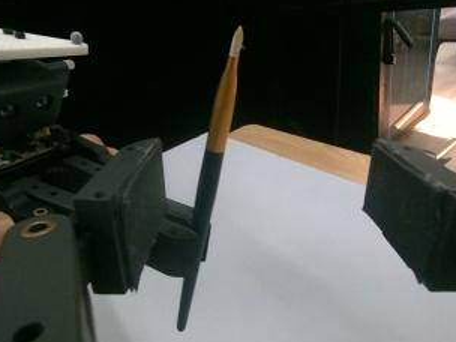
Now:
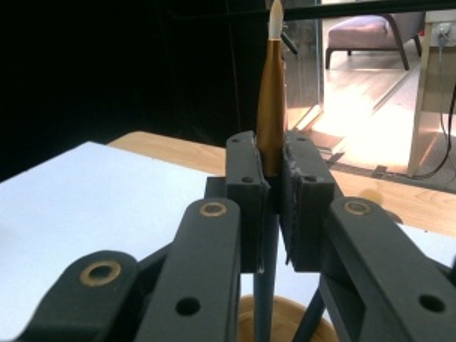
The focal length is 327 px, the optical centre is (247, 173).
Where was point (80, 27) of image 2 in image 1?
[194, 18]
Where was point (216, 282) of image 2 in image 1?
on the gripper
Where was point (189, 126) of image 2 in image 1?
[284, 118]
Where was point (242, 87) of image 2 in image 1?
[345, 81]
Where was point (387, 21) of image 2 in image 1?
out of view
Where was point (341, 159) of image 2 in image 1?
[447, 165]
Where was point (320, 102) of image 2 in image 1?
[425, 100]
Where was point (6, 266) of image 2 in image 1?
hidden
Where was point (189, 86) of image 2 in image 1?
[289, 77]
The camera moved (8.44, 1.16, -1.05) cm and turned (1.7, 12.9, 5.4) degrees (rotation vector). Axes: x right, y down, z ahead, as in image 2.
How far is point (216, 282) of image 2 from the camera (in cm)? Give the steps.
Same point in image 1: it moves with the camera, so can't triangulate
Estimated depth ~ 5.5 cm
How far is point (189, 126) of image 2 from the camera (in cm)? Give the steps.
Same point in image 1: (284, 118)
Lens distortion: small
With the camera's turn undone = (284, 118) rotated by (-1.7, -12.9, -5.4) degrees = (205, 128)
Parallax in x = 205 - 189 = 16 px
Pixels from centre = 205 - 247 = -42 px
Depth = (focal length * move right - pixels from centre * move ahead) / parallax = (327 * 8.44 - (-42) * (-1.05)) / 16 = (2759.88 - 44.1) / 16 = 2715.78 / 16 = 169.7 cm
